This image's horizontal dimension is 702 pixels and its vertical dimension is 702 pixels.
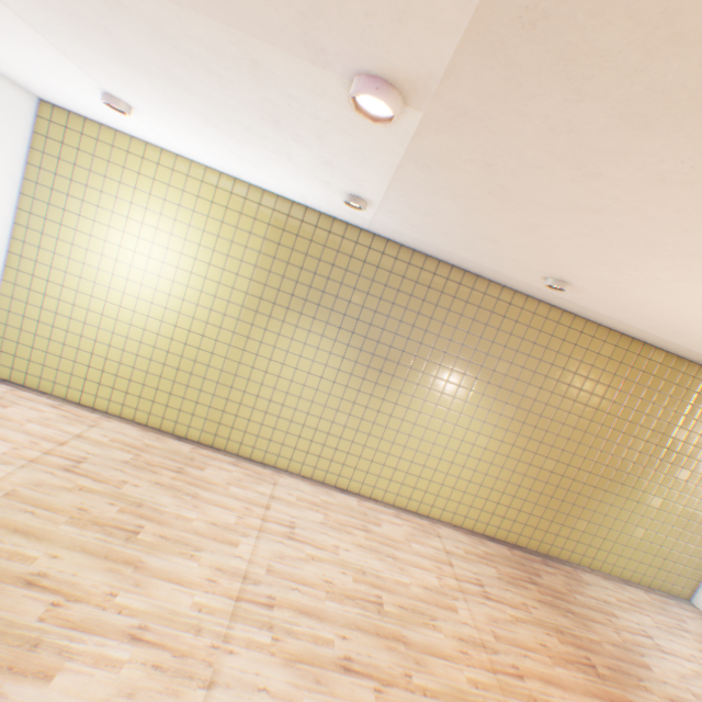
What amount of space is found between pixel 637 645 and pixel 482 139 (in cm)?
748

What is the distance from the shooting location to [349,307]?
5875 millimetres

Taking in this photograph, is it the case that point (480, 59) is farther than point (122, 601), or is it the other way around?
point (122, 601)

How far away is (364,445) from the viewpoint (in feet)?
20.8

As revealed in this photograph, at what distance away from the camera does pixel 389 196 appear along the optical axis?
11.4 feet

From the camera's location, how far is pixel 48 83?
13.6ft

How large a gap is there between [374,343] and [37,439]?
5.04 meters

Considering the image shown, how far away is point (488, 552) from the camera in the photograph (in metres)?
6.22

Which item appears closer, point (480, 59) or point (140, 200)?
point (480, 59)

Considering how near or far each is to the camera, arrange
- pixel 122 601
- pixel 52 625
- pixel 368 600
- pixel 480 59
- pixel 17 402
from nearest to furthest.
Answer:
pixel 480 59
pixel 52 625
pixel 122 601
pixel 368 600
pixel 17 402

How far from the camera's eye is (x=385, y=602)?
434cm

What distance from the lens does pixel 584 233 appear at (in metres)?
2.59

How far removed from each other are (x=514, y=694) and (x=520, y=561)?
9.30 ft

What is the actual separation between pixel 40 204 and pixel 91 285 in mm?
1378

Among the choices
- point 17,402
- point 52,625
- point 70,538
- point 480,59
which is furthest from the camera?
point 17,402

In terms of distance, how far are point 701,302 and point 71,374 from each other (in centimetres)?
832

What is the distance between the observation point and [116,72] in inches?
117

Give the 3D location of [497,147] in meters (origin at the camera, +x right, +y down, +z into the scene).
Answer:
(0.80, -1.11, 1.91)

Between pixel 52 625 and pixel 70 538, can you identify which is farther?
pixel 70 538

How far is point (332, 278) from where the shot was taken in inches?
228

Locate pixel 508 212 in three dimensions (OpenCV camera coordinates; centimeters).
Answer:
(123, -108, 274)

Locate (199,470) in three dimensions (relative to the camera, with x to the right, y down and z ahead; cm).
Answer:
(-237, 186, 547)

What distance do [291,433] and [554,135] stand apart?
18.4ft
